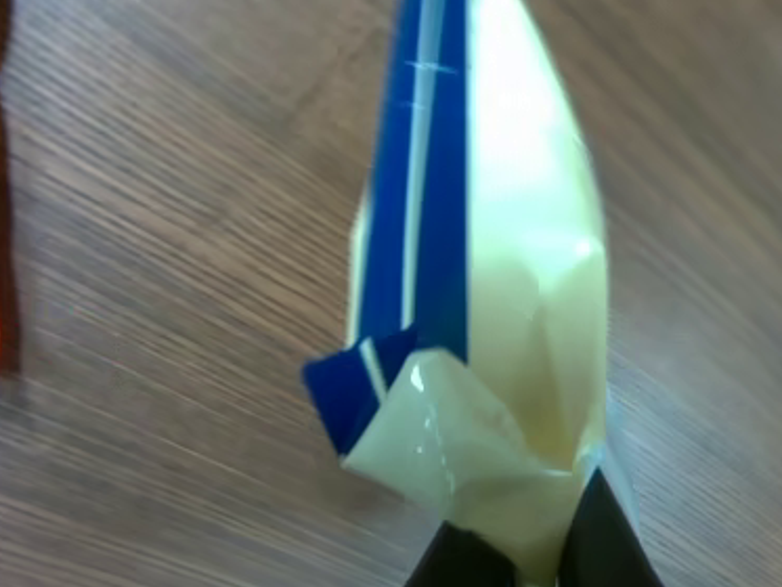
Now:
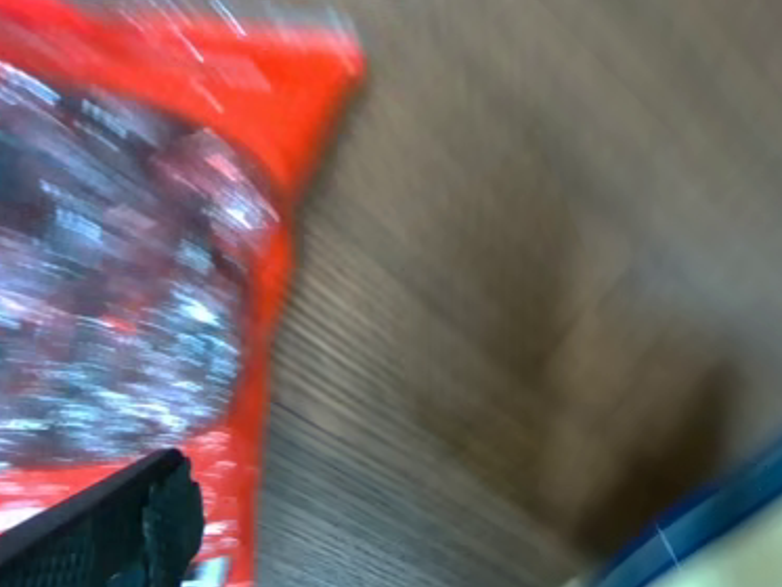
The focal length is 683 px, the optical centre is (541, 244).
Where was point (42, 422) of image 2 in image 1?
out of view
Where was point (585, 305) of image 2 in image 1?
[329, 68]
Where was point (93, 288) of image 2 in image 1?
out of view
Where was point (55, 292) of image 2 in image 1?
out of view
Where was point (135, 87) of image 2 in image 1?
out of view
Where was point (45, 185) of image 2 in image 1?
out of view
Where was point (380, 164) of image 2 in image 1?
out of view
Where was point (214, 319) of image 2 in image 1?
out of view
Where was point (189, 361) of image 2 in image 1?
out of view
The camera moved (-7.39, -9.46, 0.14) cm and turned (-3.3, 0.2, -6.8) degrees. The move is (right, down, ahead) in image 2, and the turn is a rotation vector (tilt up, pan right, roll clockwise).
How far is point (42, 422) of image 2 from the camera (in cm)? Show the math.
Match in image 1: out of view, so can't triangulate
Depth by eye ≈ 13.0 cm
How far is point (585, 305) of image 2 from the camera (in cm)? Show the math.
Match in image 1: (329, 68)
Lens distortion: small
Corrected for the turn = (329, 68) rotated by (3.3, -0.2, 6.8) degrees = (348, 1)
Shift in y = 1 - 305 = -304 px
Pixels from centre = 1 - 244 = -243 px
Depth = (focal length × move down - pixels from centre × move ahead) / shift = (683 × (-9.46) - (-243) × 0.14) / (-304) = (-6461.18 - (-34.02)) / (-304) = -6427.16 / (-304) = 21.1 cm
